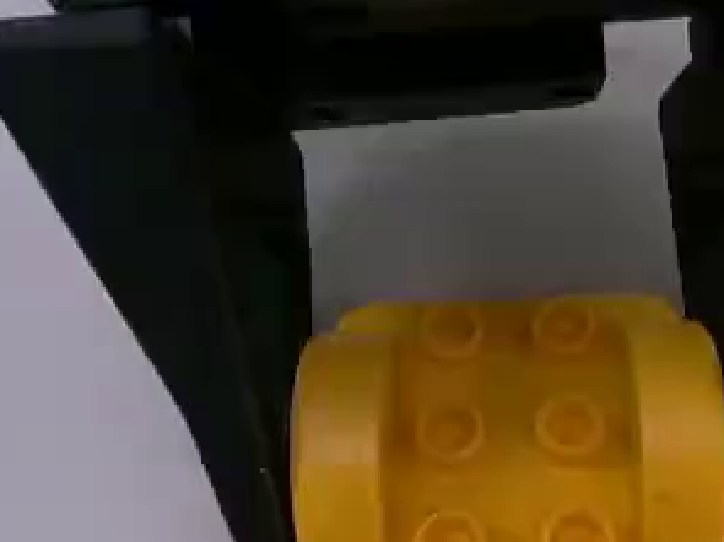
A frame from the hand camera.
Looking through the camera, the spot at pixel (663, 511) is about 113 mm away.
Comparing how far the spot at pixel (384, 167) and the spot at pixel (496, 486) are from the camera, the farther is the spot at pixel (384, 167).
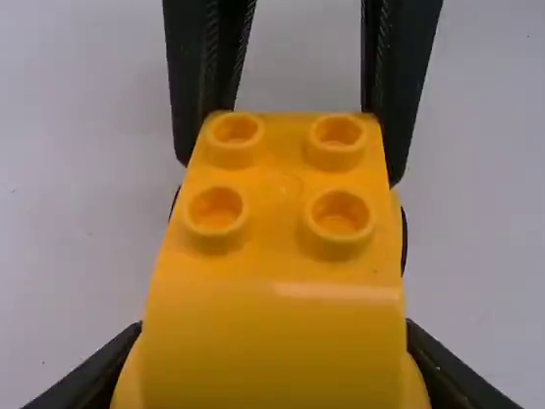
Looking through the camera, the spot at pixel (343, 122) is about 70 mm away.
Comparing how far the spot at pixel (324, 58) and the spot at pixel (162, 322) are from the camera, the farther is the spot at pixel (324, 58).
